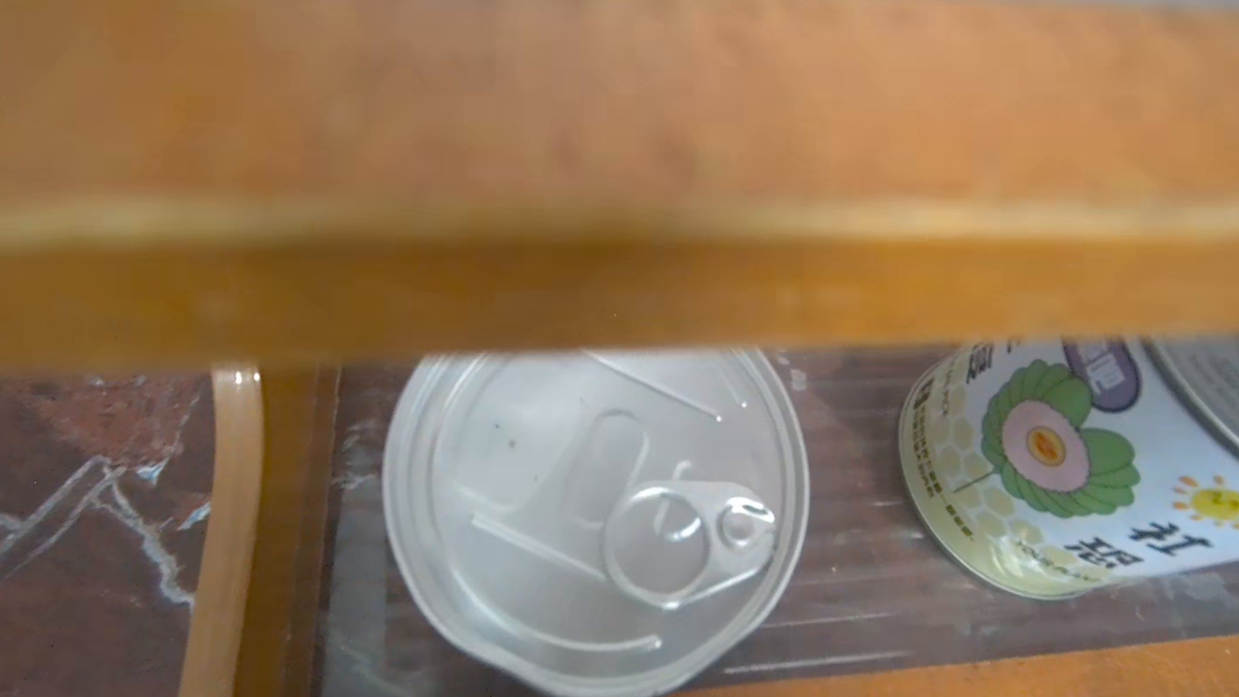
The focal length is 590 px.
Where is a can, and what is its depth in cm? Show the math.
Location: (597, 483)
Endpoints: (387, 528), (805, 526)
Span in the image = sqrt((805 - 387)^2 + (528 - 526)^2) = 418 px
Physical span: about 7.2 cm
Distance from the camera = focal length * physical span / span in the image = 590 * 7.2 / 418 = 10.2 cm
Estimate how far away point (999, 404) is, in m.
0.14
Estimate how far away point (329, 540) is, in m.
0.17
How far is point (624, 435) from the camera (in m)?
0.11
